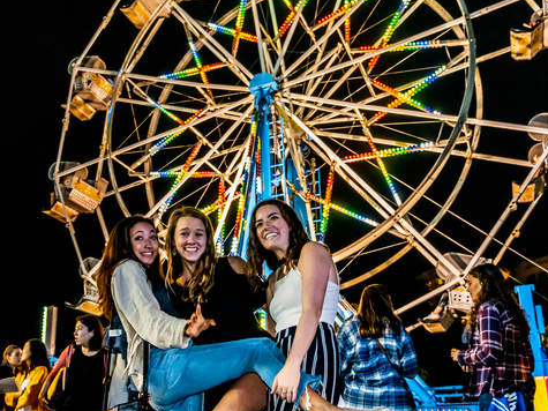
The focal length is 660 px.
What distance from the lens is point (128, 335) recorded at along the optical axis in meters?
3.19

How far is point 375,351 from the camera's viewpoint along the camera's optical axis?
4262 mm

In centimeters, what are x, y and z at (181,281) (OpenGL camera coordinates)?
(-48, -39, -339)

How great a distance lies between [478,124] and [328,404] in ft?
25.3

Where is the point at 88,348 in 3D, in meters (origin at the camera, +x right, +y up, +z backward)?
(-1.40, -1.07, -4.85)

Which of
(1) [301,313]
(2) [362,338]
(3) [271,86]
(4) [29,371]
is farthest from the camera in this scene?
(3) [271,86]

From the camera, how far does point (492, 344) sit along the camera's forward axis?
172 inches

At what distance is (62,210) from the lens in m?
11.1

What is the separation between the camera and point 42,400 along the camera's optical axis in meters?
5.06

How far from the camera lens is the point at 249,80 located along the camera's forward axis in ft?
32.3

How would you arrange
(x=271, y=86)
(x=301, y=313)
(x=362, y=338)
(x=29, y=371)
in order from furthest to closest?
(x=271, y=86)
(x=29, y=371)
(x=362, y=338)
(x=301, y=313)

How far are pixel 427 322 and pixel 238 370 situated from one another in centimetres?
884

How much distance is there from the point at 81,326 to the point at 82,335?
0.08m

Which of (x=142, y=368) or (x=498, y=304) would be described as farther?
(x=498, y=304)

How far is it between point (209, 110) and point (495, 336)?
7069mm

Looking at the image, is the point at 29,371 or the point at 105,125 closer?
the point at 29,371

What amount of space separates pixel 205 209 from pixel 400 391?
308 inches

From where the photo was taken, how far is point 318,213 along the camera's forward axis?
34.2ft

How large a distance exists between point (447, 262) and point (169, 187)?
183 inches

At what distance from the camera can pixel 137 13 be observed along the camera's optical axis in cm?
1036

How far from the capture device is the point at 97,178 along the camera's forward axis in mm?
11213

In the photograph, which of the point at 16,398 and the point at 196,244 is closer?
the point at 196,244

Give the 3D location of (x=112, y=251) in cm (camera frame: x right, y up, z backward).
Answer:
(-85, -24, -342)
